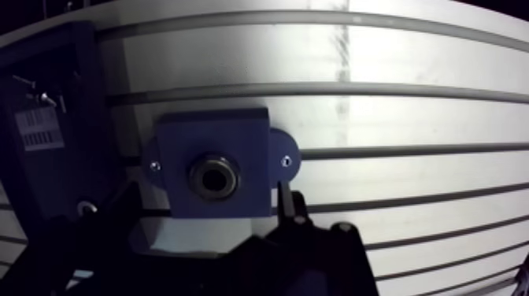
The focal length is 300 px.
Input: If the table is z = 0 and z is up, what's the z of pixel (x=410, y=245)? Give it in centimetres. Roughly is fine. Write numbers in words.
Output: Zero centimetres.
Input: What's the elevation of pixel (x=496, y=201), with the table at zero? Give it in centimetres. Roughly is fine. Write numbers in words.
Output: Zero centimetres.
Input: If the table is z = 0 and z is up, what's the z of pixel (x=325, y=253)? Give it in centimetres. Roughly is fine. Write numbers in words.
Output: Twelve centimetres.
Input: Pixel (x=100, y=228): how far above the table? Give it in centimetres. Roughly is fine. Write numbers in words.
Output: Eleven centimetres.
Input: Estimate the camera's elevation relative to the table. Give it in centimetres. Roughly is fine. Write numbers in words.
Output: Twenty centimetres.
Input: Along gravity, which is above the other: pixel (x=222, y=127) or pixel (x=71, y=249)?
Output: Pixel (x=71, y=249).
